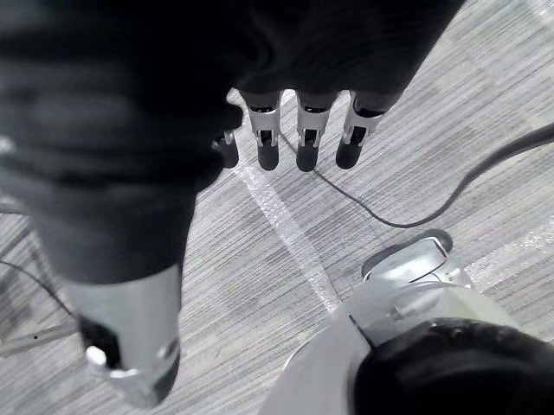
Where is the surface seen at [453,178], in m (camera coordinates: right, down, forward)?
(0.386, -0.082, 0.552)

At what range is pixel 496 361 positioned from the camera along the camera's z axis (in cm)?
12.5

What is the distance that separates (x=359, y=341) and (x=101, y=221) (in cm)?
17.2

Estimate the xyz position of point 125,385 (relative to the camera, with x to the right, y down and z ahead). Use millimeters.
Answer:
(-59, 68, 106)

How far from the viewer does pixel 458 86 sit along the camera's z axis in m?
0.555

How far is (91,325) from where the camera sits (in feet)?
0.274

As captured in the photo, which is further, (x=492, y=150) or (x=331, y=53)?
(x=492, y=150)

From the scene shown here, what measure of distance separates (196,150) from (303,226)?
1.915ft

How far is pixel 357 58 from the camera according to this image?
72mm

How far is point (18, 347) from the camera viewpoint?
0.649m

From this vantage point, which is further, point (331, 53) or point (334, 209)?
point (334, 209)

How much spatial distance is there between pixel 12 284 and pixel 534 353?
1140mm

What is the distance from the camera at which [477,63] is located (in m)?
0.547

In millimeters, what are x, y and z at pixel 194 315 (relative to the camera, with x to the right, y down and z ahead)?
(-203, 264, 706)

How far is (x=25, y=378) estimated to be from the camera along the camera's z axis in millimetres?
771

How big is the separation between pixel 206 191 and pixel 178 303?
0.639 meters

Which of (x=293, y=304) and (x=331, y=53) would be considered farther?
(x=293, y=304)

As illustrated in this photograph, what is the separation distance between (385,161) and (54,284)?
37.45 inches

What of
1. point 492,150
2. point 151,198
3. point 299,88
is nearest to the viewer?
point 151,198

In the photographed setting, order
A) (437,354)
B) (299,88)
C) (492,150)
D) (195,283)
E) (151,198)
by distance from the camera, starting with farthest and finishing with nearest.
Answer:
(195,283) → (492,150) → (437,354) → (299,88) → (151,198)

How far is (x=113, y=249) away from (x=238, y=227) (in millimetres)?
613

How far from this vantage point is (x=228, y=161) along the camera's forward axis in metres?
0.160

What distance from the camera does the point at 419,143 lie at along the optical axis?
57.2 centimetres
